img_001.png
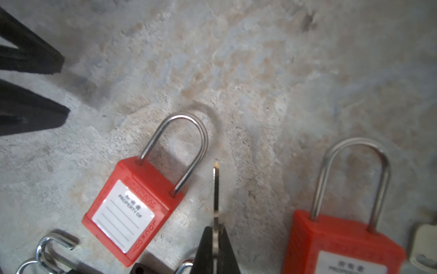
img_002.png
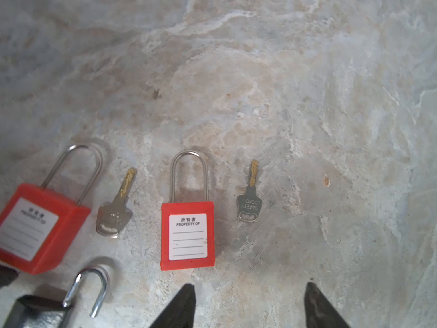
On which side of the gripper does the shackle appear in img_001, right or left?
right
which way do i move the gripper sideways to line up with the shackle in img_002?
left
